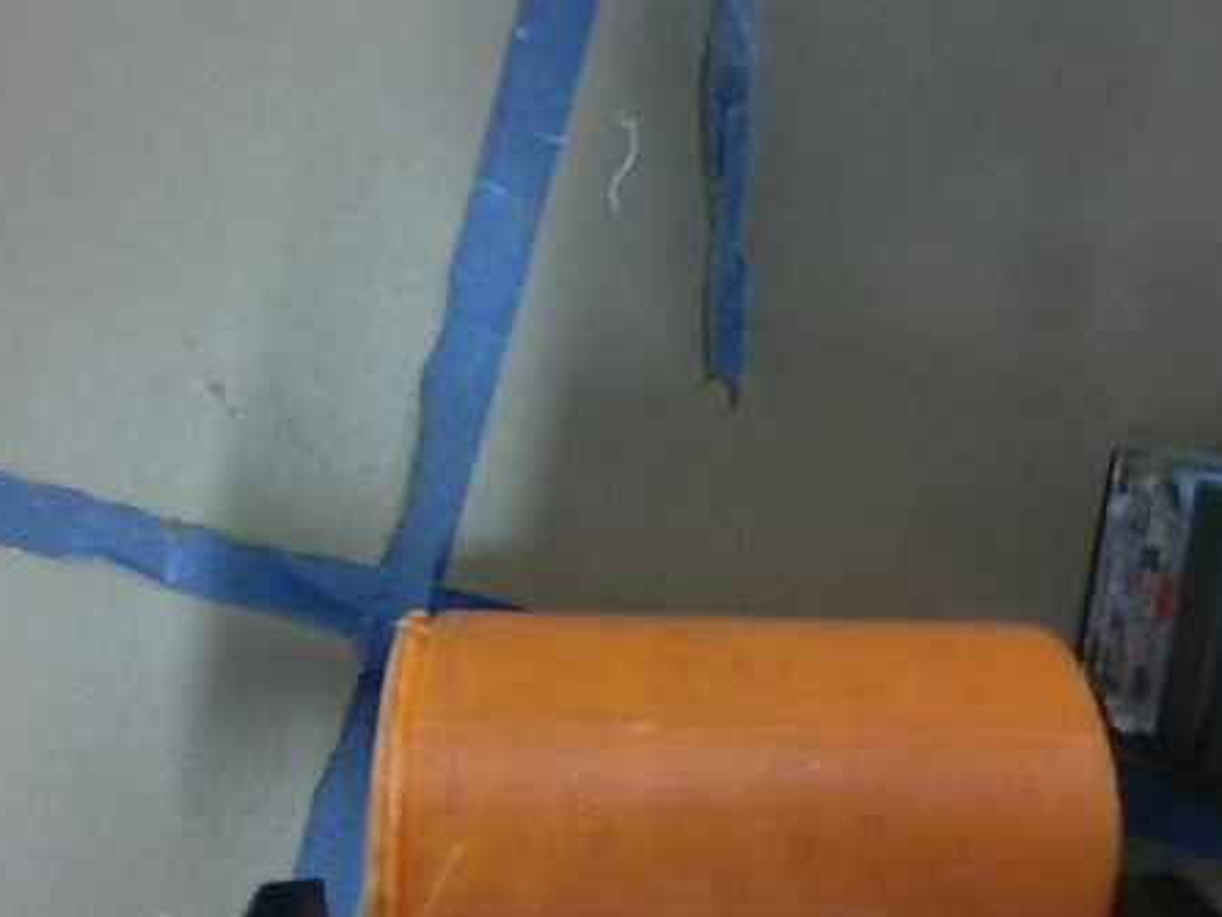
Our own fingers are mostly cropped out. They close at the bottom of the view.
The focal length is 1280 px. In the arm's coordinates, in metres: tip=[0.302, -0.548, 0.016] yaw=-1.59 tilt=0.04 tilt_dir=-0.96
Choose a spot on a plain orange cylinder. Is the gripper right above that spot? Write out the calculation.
Plain orange cylinder: at (738, 805)
Where the gripper would land: (706, 903)
Offset right in the image ≈ 0.002 m
Offset up in the image ≈ 0.020 m
Image right, in the arm's axes = (cos(yaw), sin(yaw)) = (cos(-1.59), sin(-1.59)) = (-0.019, -1.000)
Image up, in the arm's axes = (-sin(yaw), cos(yaw)) = (1.000, -0.019)
Move = offset right × image right + offset up × image up = 0.002 × (-0.019, -1.000) + 0.020 × (1.000, -0.019) = (0.020, -0.002) m
Goal = tip + move = (0.302, -0.548) + (0.020, -0.002) = (0.322, -0.550) m
Length of the move = √(0.020² + (-0.002)²) = 0.02010 m
Lined up (within 0.02 m)? 0.02010 ≥ 0.02, so no
